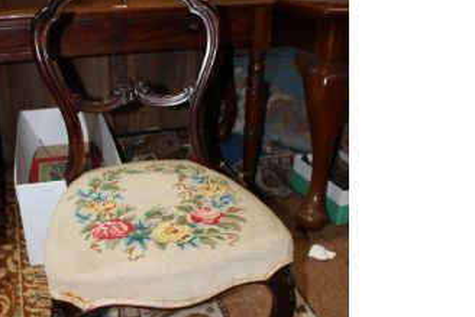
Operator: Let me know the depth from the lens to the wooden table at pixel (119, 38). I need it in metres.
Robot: 1.79 m.
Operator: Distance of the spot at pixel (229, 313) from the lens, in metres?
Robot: 1.78 m.
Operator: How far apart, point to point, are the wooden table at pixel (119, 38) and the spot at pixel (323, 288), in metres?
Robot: 0.82 m.
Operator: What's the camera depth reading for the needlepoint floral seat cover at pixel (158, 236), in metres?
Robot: 1.34 m.
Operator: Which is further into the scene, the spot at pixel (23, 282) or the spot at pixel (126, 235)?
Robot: The spot at pixel (23, 282).
